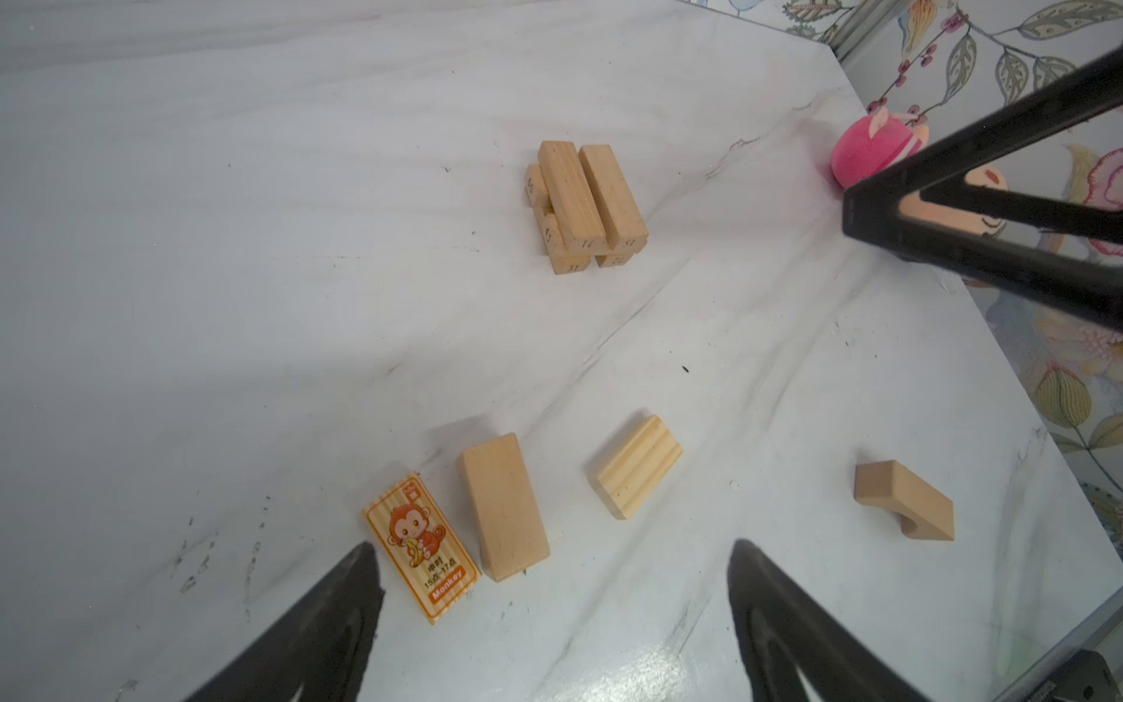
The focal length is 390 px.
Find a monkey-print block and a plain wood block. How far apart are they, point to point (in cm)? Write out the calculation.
Monkey-print block: at (411, 527), depth ≈ 19.2 cm
Plain wood block: at (512, 532), depth ≈ 19.3 cm
Gap in the image plane ≈ 4.9 cm
Depth gap = 19.3 − 19.2 = 0.1 cm
Distance = √(gap in the image plane² + depth gap²) = √(4.9² + 0.1²) = 4.9 cm
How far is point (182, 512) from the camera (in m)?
0.177
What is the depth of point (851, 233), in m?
0.131
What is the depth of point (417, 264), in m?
0.257
